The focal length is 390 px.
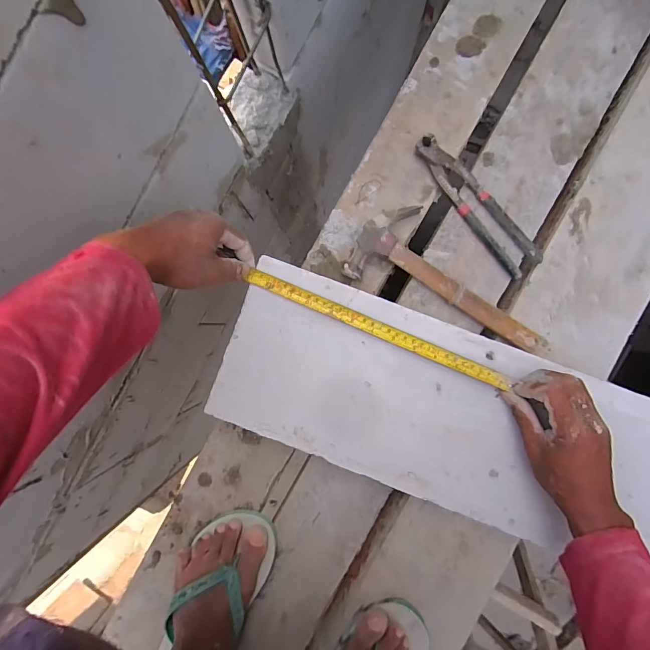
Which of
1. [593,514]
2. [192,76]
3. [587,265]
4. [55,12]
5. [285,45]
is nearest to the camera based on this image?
[55,12]

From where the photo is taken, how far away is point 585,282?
0.512 m

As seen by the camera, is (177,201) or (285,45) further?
(285,45)

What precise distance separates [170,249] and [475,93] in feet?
1.506

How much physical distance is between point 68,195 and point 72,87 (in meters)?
0.095

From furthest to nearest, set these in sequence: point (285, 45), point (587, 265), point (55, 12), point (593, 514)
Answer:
point (285, 45), point (587, 265), point (593, 514), point (55, 12)

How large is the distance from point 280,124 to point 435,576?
2.472 ft

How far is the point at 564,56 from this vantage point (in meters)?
0.514

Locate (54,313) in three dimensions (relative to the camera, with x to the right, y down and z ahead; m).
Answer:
(-0.183, -0.008, 0.264)

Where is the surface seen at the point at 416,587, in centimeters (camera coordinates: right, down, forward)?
(11.8, 34.0, 50.5)

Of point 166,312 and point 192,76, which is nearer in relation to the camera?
point 192,76

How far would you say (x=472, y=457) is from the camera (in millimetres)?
442

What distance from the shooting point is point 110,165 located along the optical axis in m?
0.401

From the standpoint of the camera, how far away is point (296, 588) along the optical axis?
1.720 ft

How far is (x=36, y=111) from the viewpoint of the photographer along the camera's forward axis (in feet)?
1.000

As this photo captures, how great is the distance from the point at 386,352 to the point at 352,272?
121mm

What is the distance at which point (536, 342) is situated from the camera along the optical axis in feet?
1.592

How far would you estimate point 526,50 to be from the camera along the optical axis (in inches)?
20.59

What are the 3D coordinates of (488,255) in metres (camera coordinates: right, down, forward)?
(0.217, -0.092, 0.516)

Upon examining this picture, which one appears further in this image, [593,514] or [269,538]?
[269,538]

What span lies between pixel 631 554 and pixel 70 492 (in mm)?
802

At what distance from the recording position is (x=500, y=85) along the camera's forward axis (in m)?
0.528

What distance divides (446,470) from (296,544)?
0.770ft
